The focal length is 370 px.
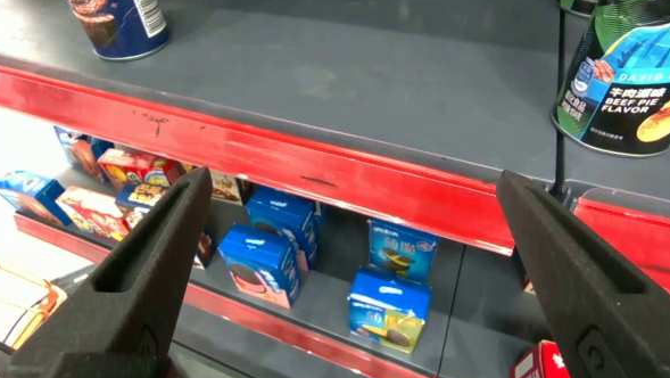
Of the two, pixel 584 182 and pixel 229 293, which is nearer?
pixel 584 182

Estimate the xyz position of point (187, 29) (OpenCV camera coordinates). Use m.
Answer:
(-0.142, -0.154, 0.356)

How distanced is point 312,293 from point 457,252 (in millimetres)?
260

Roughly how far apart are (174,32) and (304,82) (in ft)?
0.533

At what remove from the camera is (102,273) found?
3.01 inches

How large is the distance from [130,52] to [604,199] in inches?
14.43

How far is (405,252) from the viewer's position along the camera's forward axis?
0.559 meters

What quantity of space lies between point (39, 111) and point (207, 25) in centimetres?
17.2

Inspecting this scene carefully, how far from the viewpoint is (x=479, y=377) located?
0.521m

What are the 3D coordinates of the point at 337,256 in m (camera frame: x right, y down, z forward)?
(0.004, 0.120, 0.658)

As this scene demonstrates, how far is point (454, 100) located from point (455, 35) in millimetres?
90

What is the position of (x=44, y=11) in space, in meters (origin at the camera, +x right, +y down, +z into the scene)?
(-0.318, -0.194, 0.402)

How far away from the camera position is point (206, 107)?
0.903 feet

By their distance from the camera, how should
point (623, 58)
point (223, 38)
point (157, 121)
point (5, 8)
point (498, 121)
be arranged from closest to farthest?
1. point (623, 58)
2. point (498, 121)
3. point (157, 121)
4. point (223, 38)
5. point (5, 8)

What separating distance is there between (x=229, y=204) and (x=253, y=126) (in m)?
0.515

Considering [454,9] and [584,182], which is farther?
[454,9]

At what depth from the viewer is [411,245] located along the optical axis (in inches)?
21.42

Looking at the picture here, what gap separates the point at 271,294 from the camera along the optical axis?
58.5cm

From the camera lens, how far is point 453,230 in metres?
0.232

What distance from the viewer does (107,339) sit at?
6.3cm

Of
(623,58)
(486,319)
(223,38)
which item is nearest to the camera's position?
(623,58)

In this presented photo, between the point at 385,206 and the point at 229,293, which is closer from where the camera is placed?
the point at 385,206

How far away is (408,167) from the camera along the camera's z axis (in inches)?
8.86
